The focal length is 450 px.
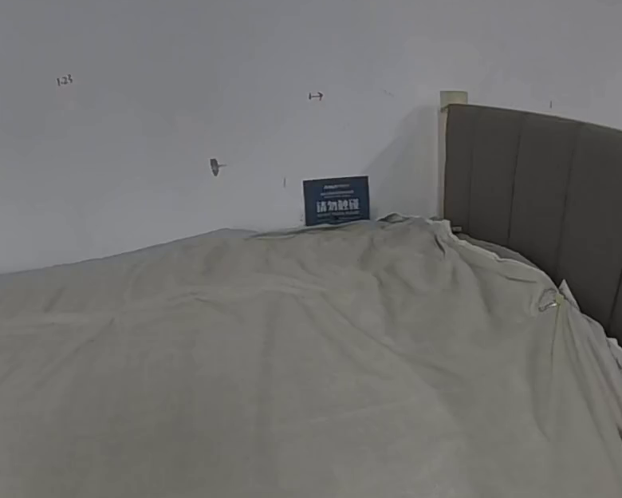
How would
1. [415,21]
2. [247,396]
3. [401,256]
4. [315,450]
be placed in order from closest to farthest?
[315,450] → [247,396] → [401,256] → [415,21]

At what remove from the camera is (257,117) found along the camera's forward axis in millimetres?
1115

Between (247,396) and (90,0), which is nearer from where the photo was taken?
(247,396)

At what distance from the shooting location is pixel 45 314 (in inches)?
28.73

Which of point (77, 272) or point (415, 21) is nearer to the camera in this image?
point (77, 272)

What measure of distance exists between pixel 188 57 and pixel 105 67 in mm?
203

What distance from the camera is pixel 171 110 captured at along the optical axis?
1060 millimetres

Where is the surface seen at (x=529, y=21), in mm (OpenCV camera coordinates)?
(668, -684, 1179)

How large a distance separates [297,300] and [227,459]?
0.348m

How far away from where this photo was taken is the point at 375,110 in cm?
117.5

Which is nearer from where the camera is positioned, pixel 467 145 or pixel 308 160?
pixel 467 145

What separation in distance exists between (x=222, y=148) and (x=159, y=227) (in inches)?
10.33

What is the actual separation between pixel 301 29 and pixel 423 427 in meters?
0.966

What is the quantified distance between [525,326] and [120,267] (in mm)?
808

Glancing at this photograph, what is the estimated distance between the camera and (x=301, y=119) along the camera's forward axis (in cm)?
114.1

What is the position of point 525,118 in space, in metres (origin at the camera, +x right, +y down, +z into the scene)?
(0.408, -0.254, 0.799)

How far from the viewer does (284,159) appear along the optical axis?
3.812 ft

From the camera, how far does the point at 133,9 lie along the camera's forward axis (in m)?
0.963

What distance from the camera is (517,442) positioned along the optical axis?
1.396ft

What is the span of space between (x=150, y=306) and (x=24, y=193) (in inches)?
23.77

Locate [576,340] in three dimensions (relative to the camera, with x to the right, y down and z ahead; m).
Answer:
(0.379, 0.106, 0.573)

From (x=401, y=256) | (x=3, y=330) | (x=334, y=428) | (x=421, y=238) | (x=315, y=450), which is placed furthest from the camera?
(x=421, y=238)

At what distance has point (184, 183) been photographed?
1.120 metres
